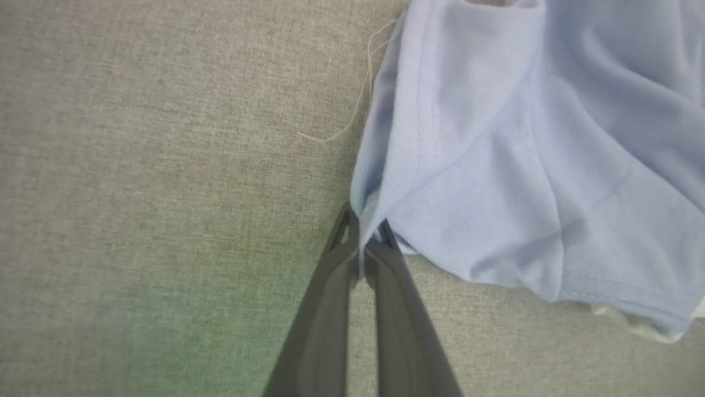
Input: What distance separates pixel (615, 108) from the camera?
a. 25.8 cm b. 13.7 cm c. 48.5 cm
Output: b
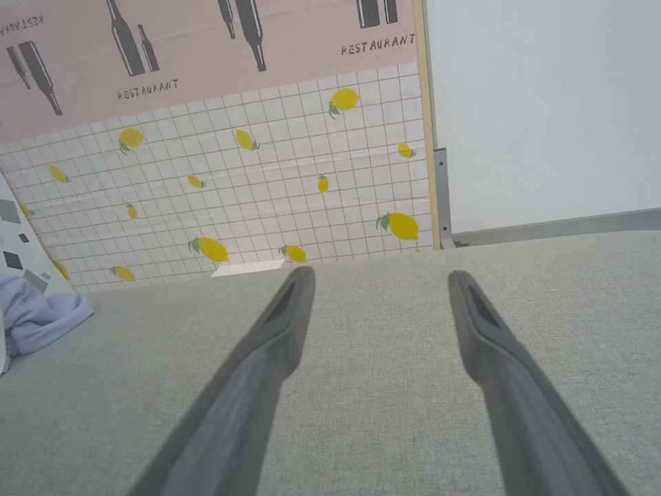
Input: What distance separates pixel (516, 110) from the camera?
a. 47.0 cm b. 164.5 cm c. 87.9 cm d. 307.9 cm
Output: c
